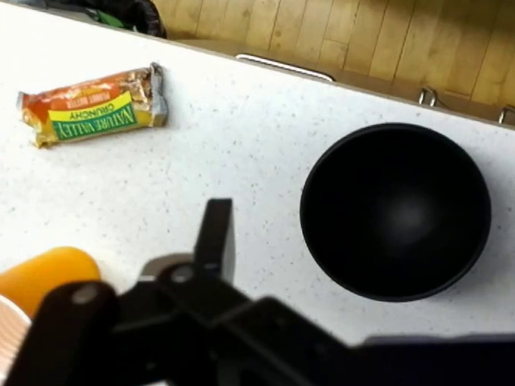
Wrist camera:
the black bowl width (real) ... 5.0 inches
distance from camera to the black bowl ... 16.6 inches
